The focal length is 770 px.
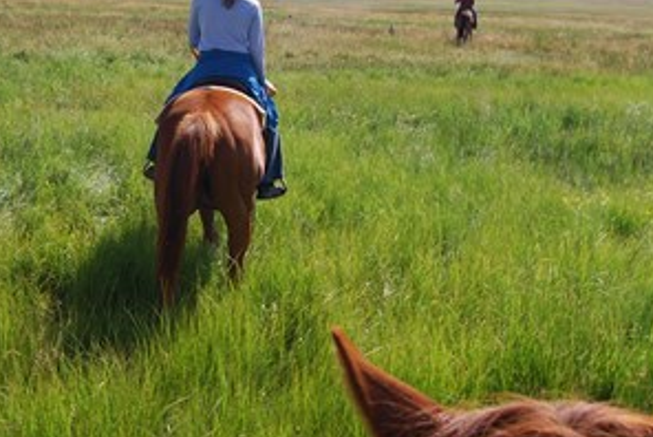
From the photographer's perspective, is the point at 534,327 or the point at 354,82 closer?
the point at 534,327

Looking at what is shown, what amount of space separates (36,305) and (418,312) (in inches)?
83.7

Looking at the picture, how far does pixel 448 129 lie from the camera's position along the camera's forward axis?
36.6 feet

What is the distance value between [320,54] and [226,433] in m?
19.7

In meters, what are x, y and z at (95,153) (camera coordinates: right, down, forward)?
(-2.47, -0.69, 7.97)

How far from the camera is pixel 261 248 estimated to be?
5.49m

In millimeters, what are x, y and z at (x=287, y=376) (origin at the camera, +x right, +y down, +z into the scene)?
(-194, 728, 3717)

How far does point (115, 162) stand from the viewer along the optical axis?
25.3 feet

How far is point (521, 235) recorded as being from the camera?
20.1 feet

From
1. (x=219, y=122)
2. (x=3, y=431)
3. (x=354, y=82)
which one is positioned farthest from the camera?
(x=354, y=82)

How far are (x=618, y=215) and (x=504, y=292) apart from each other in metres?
2.89

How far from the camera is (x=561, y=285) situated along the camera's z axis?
4978 millimetres

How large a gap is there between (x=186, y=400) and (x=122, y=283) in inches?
61.9

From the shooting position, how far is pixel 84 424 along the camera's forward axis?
3048 mm

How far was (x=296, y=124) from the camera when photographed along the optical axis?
1113 centimetres

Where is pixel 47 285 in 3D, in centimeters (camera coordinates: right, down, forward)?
(-172, 41, 463)

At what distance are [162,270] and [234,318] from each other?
68 centimetres

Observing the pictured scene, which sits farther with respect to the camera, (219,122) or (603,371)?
(219,122)

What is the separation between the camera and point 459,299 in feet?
15.3

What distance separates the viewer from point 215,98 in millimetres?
5141

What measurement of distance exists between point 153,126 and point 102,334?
5865mm

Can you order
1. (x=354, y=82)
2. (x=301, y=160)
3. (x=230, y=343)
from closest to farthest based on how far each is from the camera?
(x=230, y=343) → (x=301, y=160) → (x=354, y=82)

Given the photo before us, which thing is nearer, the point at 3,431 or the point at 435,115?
the point at 3,431
